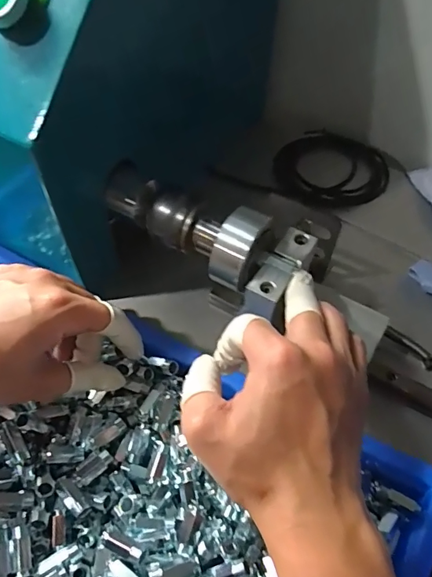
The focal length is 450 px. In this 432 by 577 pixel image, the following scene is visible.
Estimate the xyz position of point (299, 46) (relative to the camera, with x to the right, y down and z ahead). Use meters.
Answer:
(0.085, -0.241, 0.496)

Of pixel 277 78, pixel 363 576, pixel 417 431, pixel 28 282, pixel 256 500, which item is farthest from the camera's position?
pixel 277 78

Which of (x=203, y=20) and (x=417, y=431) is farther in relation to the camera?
(x=203, y=20)

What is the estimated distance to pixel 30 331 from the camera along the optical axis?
237 millimetres

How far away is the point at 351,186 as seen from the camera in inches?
17.52

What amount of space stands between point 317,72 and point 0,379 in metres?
0.444

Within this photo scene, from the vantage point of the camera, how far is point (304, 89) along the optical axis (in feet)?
1.700

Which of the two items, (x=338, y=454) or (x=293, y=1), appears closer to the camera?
(x=338, y=454)

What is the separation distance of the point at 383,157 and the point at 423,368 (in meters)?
0.250

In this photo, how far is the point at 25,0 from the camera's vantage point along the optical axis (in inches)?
9.83

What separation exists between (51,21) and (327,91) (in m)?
0.337

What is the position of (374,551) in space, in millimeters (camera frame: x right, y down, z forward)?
(69, 114, 178)

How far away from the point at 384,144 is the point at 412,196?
8.1cm

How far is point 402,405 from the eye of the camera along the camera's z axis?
12.23 inches

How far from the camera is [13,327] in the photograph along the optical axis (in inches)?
9.22

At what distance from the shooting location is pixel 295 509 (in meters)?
0.181

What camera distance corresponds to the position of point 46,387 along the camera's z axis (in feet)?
0.836

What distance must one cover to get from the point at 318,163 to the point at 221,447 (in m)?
0.352

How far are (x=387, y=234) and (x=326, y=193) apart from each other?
0.230 feet

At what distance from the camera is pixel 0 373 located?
234mm

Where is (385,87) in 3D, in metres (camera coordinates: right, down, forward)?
(0.164, -0.189, 0.464)

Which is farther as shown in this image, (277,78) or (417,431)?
(277,78)

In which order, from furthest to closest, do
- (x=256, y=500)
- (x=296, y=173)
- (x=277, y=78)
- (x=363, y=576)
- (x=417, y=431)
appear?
(x=277, y=78) > (x=296, y=173) > (x=417, y=431) > (x=256, y=500) > (x=363, y=576)
